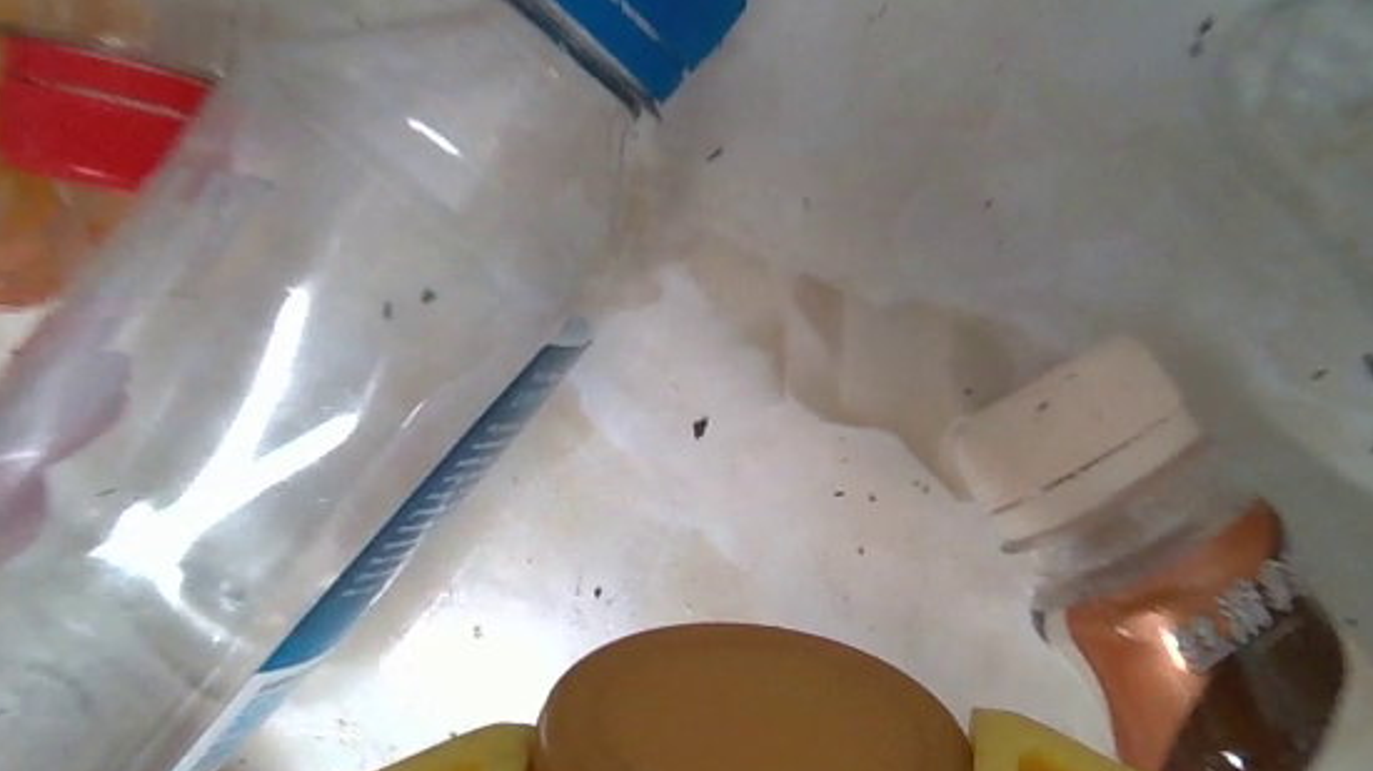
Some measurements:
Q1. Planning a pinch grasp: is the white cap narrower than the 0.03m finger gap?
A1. yes

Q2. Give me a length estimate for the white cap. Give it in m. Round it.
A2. 0.03m, roughly.

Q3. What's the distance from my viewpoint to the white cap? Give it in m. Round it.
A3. Approximately 0.13m.

